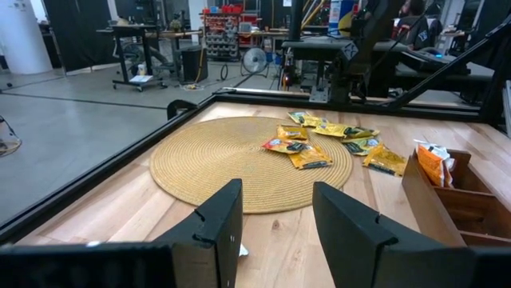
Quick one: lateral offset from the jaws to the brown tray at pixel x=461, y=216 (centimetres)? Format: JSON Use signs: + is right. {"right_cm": 23.7}
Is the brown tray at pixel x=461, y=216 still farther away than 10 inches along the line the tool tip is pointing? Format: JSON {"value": false}
